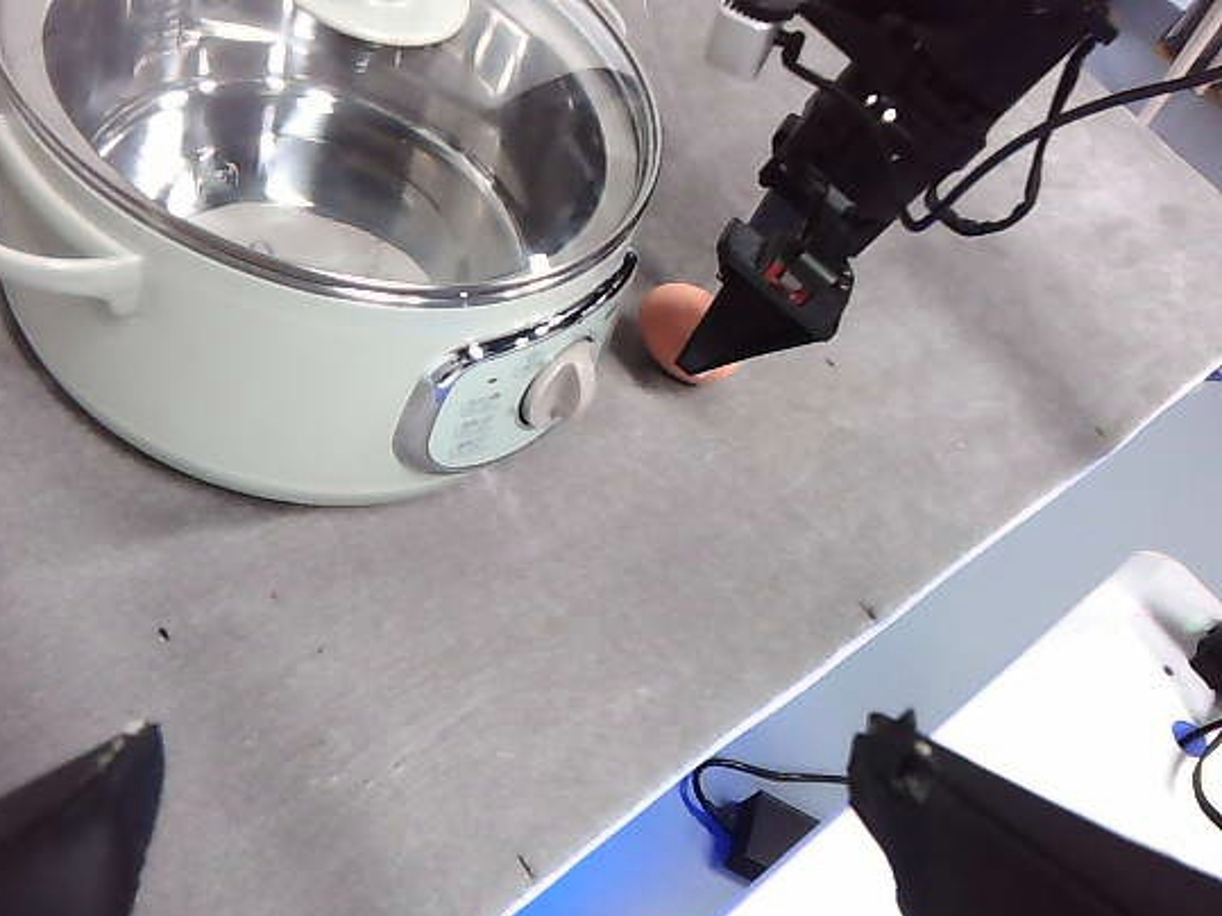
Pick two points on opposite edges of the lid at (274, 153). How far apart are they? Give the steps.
Physical span ≈ 22.1 cm
Edges: (55, 153), (658, 153)
Span in pixels = 658 - 55 = 603 px
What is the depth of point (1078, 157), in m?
0.804
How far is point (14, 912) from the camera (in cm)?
7.8
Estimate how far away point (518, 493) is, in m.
0.470
